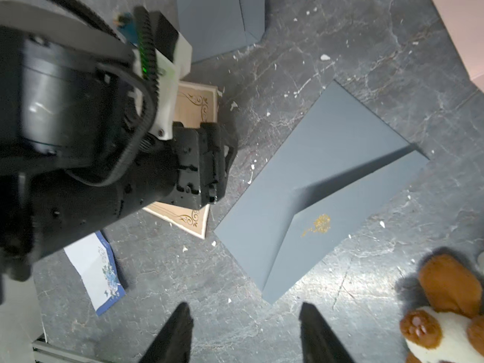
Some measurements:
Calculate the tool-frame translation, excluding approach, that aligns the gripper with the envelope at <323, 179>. right: 7.5 cm, down: 3.6 cm
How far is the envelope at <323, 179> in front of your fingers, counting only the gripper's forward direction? approximately 16.7 cm
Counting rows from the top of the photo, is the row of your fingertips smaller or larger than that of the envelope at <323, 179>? larger
